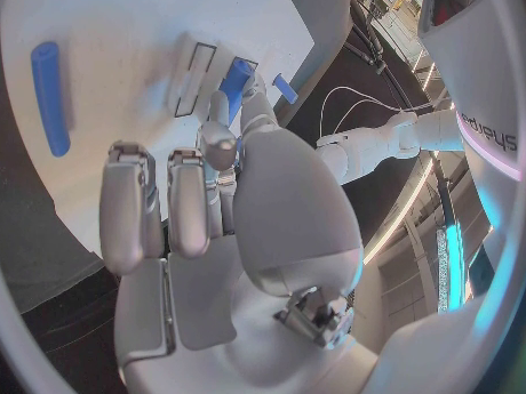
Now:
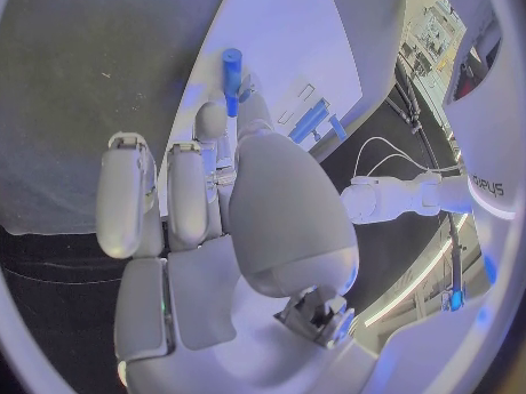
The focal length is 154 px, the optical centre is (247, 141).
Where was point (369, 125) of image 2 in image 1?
[329, 76]
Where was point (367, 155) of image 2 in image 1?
[331, 109]
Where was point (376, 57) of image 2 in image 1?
out of view
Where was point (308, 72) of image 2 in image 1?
[197, 28]
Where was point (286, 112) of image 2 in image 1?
[182, 101]
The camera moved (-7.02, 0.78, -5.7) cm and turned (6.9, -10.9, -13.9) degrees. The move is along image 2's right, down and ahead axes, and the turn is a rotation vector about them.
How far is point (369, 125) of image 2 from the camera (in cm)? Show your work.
Match in image 1: (329, 76)
Lens distortion: too large to triangulate
Estimated depth ≈ 60.8 cm
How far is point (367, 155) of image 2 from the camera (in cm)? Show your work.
Match in image 1: (331, 109)
Lens distortion: too large to triangulate
Estimated depth ≈ 62.0 cm
